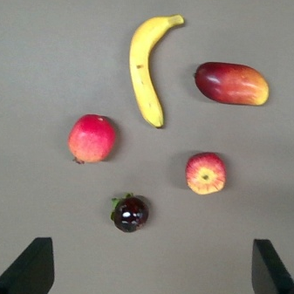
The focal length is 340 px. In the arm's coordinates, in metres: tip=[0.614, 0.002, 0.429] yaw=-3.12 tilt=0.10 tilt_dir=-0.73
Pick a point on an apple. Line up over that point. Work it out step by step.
Apple: pixel (205, 173)
Where the gripper would land: (186, 158)
Error right in the image ≈ 0.032 m
Error up in the image ≈ -0.018 m
Image right, in the arm's axes = (cos(yaw), sin(yaw)) = (cos(-3.12), sin(-3.12)) = (-1.000, -0.022)
Image up, in the arm's axes = (-sin(yaw), cos(yaw)) = (0.022, -1.000)
Move = error right × image right + error up × image up = 0.032 × (-1.000, -0.022) + (-0.018) × (0.022, -1.000) = (-0.032, 0.017) m
Target = tip + move = (0.614, 0.002) + (-0.032, 0.017) = (0.582, 0.019) m
Distance to move = √((-0.032)² + 0.017²) = 0.036 m
Already lined up (within 0.02 m)? 0.036 ≥ 0.02, so no
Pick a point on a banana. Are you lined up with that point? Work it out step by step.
Banana: pixel (144, 71)
Where the gripper would land: (186, 158)
Error right in the image ≈ -0.065 m
Error up in the image ≈ 0.148 m
Image right, in the arm's axes = (cos(yaw), sin(yaw)) = (cos(-3.12), sin(-3.12)) = (-1.000, -0.022)
Image up, in the arm's axes = (-sin(yaw), cos(yaw)) = (0.022, -1.000)
Move = error right × image right + error up × image up = -0.065 × (-1.000, -0.022) + 0.148 × (0.022, -1.000) = (0.068, -0.147) m
Target = tip + move = (0.614, 0.002) + (0.068, -0.147) = (0.682, -0.145) m
Distance to move = √(0.068² + (-0.147)²) = 0.162 m
Lined up (within 0.02 m)? 0.162 ≥ 0.02, so no
